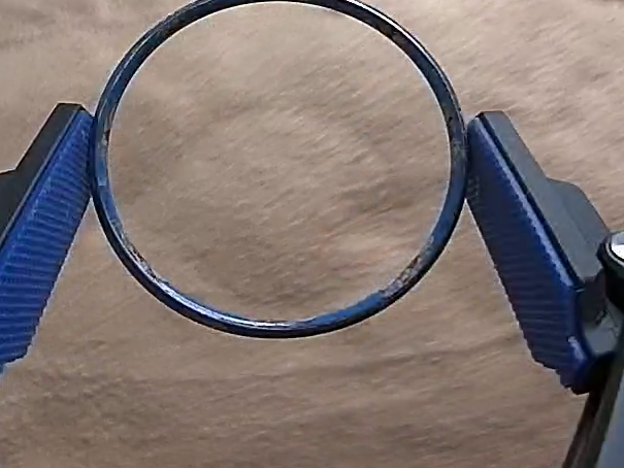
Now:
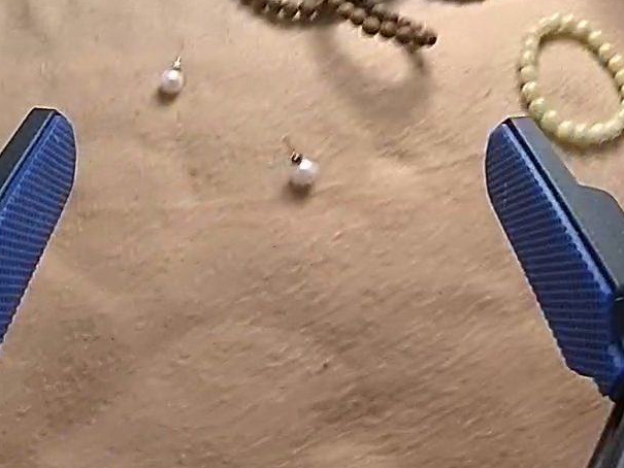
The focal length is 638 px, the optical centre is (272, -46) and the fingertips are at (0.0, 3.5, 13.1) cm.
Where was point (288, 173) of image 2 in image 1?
out of view
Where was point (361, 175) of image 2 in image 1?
out of view
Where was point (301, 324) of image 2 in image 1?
[339, 116]
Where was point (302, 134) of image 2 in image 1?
out of view
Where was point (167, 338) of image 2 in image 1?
[215, 124]
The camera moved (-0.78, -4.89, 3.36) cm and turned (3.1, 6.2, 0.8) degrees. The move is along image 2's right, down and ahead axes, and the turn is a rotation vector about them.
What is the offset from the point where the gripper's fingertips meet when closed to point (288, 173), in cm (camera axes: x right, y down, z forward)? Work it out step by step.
Same point in image 1: out of view, so can't triangulate
Depth by eye ≈ 20.9 cm
Right of the camera ≈ 0.5 cm
Down from the camera ≈ 7.5 cm
From the fingertips = (right, down, depth) − fingertips = (0.5, 7.5, 20.9) − (0.0, 3.5, 13.1) = (0.5, 4.0, 7.8) cm
Between the fingers? no
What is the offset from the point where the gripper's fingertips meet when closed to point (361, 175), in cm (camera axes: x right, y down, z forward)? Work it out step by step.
Same point in image 1: out of view, so can't triangulate
Depth by eye ≈ 21.0 cm
Right of the camera ≈ 3.1 cm
Down from the camera ≈ 7.7 cm
From the fingertips = (right, down, depth) − fingertips = (3.1, 7.7, 21.0) − (0.0, 3.5, 13.1) = (3.1, 4.2, 7.9) cm
Between the fingers? no
